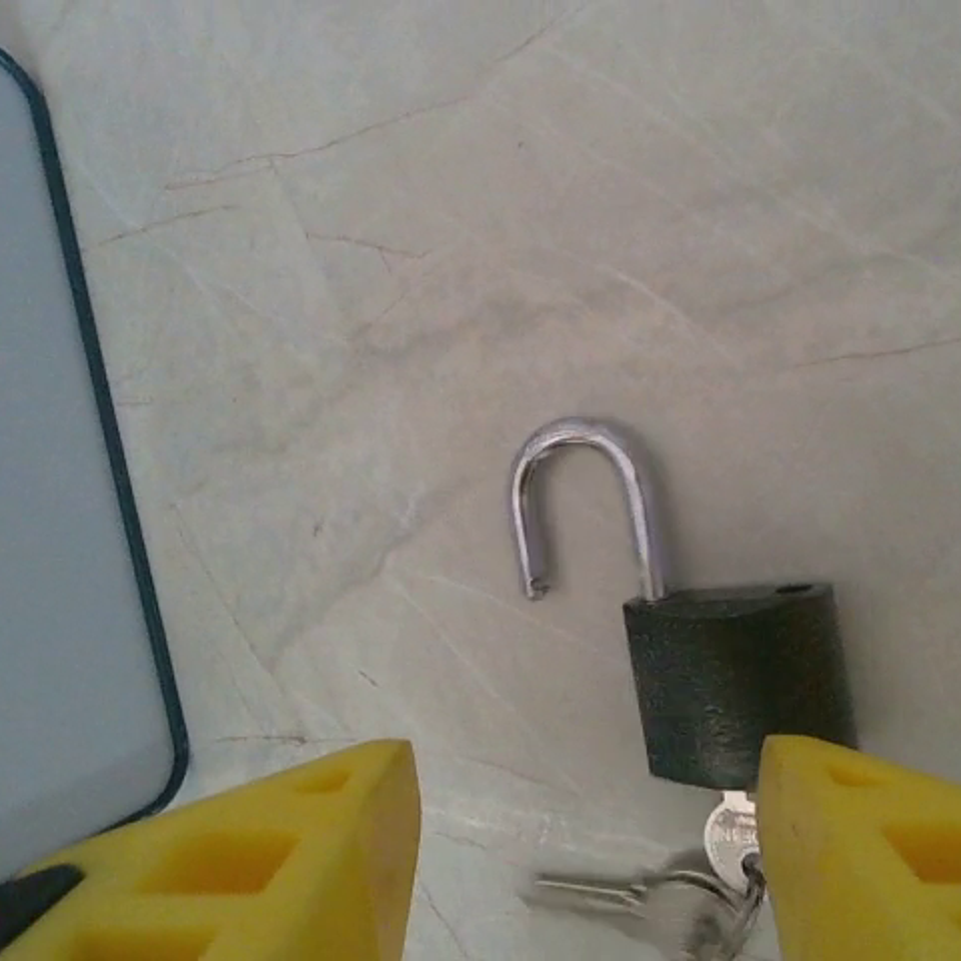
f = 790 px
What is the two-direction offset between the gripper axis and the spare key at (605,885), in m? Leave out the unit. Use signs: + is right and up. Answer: (0.004, -0.053)
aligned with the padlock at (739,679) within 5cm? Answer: Yes.
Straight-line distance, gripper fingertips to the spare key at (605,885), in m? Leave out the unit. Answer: 0.059
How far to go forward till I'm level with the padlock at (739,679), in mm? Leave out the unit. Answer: 21
